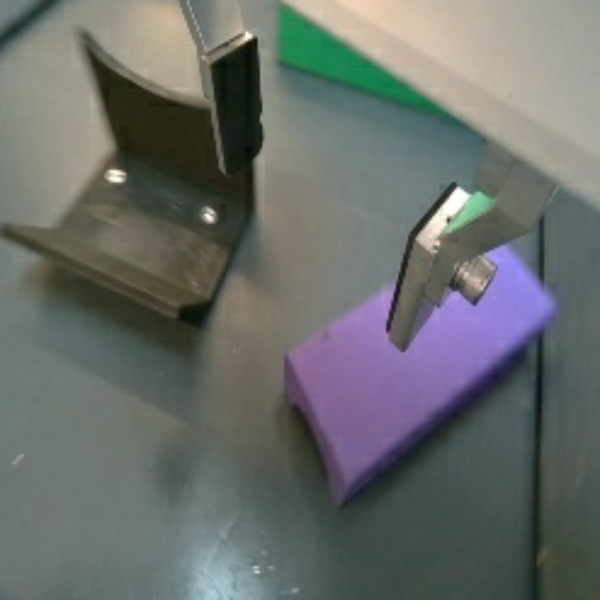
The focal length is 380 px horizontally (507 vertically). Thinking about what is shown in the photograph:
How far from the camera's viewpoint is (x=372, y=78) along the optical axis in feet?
1.142

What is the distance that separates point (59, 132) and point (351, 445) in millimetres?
301

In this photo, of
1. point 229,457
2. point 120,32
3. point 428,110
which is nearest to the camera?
point 229,457

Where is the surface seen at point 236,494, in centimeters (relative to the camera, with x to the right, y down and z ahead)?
(-3.3, 7.7, 19.8)

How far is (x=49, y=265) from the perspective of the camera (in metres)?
0.251

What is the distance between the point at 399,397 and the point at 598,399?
0.112 m

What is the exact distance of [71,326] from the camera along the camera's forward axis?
0.233 meters

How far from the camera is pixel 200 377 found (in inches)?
8.84

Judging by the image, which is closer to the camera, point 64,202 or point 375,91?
point 64,202

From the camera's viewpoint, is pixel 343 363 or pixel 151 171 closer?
pixel 343 363

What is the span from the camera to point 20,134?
30.4 centimetres

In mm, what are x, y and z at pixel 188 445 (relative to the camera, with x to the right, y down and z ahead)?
(-61, 60, 207)

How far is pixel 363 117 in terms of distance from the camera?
0.341 meters

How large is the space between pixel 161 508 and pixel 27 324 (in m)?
0.126

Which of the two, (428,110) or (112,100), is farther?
(428,110)

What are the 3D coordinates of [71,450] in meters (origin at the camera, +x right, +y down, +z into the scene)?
(-0.123, 0.061, 0.202)

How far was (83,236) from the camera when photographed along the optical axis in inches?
10.04

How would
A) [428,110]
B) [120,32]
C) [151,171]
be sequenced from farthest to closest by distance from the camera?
[120,32], [428,110], [151,171]

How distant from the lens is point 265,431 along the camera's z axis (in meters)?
0.213

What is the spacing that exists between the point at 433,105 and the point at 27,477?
36.6 centimetres

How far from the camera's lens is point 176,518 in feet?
0.627

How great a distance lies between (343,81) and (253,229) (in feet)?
0.528

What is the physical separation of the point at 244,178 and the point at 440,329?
15.2 cm
